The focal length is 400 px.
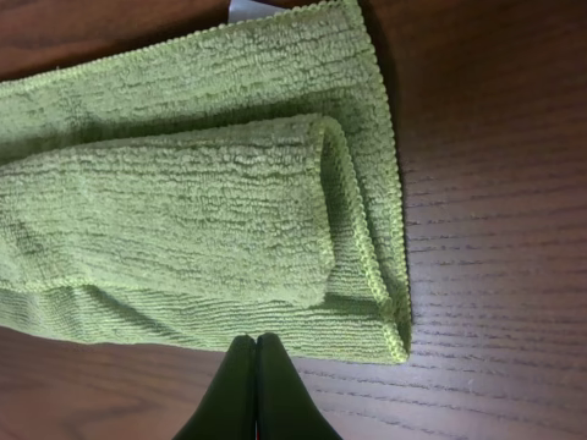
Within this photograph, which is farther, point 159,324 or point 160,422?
point 160,422

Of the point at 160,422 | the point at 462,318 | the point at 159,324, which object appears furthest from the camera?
the point at 160,422

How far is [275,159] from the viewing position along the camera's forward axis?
112 millimetres

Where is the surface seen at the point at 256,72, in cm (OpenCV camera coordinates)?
(-1.2, -4.5, 12.2)

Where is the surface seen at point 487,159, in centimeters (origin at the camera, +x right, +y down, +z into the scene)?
(5.5, -1.7, 12.0)

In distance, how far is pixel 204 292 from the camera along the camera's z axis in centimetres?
14.4

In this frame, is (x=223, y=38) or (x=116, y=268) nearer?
(x=223, y=38)

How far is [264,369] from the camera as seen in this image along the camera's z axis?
0.243 feet

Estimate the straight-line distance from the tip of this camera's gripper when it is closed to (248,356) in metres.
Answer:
0.016

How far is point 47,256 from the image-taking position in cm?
16.3

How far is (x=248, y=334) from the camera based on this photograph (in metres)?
0.159

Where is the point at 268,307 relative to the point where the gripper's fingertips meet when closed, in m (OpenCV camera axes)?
(0.001, -0.002, 0.054)

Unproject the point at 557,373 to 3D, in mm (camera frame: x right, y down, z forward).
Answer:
(85, 50, 138)

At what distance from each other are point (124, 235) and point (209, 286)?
0.126 ft

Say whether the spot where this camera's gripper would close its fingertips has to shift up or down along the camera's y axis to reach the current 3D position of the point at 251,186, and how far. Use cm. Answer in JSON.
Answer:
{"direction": "up", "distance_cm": 4.4}

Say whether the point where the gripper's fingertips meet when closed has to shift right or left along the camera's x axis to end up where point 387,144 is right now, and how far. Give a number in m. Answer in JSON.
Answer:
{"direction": "right", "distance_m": 0.038}

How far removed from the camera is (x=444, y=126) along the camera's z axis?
120mm

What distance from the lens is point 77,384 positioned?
0.788 ft

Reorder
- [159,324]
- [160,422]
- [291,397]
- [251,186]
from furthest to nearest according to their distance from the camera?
[160,422] > [159,324] > [251,186] > [291,397]

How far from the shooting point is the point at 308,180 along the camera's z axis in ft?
0.366

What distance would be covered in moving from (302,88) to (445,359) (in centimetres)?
10.8

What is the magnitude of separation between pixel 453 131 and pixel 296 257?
0.059m

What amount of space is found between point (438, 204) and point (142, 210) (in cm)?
9.8

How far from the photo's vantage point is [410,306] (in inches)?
5.69

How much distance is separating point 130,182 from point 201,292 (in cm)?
4.7

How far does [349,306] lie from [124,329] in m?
0.106

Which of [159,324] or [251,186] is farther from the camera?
[159,324]
